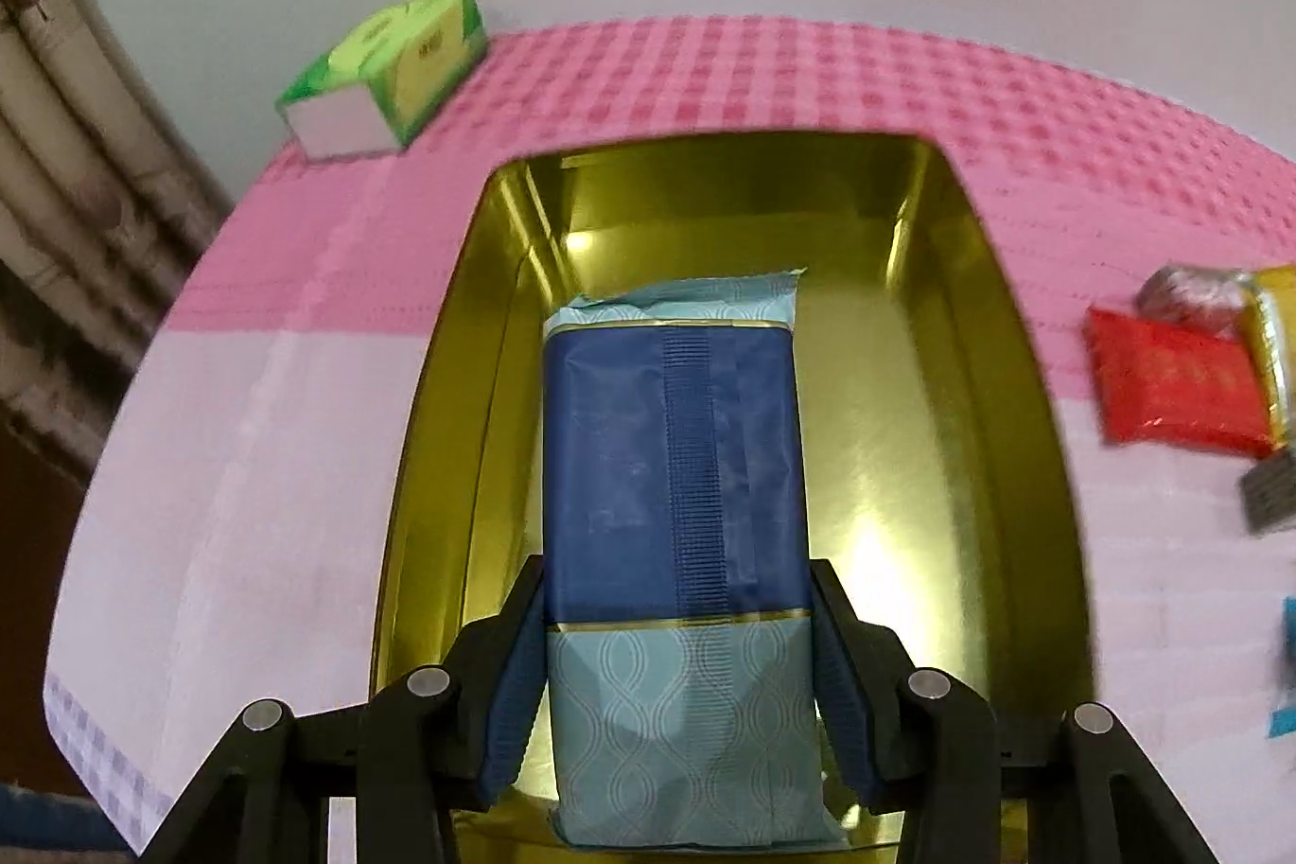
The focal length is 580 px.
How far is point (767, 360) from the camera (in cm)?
11.5
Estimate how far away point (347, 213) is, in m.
0.28
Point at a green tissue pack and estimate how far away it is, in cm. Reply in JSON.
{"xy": [386, 62], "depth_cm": 26.5}
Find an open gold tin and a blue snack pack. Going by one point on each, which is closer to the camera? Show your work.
Open gold tin: pixel (977, 365), depth ≈ 17.6 cm
Blue snack pack: pixel (674, 460), depth ≈ 10.8 cm
Compare the depths: 10.8 < 17.6
Closer: blue snack pack
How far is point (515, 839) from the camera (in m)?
0.13
